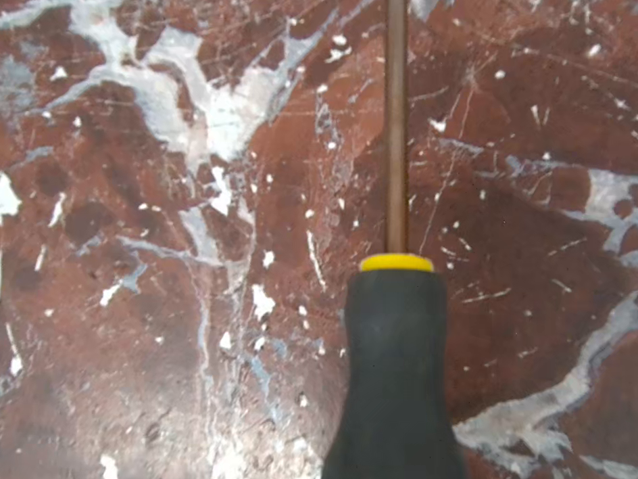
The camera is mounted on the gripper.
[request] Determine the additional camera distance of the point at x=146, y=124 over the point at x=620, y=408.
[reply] About 2.9 cm.
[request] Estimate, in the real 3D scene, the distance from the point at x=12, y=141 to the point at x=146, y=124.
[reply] About 4.1 cm.
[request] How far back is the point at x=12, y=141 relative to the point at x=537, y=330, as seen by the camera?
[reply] Looks like 3.2 cm.
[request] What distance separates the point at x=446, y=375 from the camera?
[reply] Roughly 12.5 cm.
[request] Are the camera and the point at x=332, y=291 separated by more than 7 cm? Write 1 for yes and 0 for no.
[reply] 1
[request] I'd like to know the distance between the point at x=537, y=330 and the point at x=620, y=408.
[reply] It comes to 3.1 cm.
